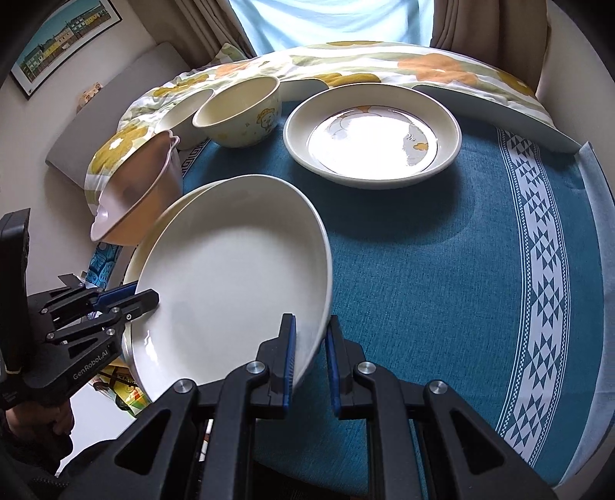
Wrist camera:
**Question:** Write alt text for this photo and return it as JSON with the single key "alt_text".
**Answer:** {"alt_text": "Black robot grippers reach toward a large white dish on a blue cloth, with several bowls and a flowered quilt behind."}

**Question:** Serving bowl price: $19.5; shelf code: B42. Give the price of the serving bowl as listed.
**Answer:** $19.5

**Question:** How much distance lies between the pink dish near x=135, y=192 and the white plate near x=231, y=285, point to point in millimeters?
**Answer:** 245mm

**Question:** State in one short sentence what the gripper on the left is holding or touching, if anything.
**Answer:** It is touching the edge of a large white dish.

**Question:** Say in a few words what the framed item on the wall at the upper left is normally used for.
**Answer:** Decorating a wall

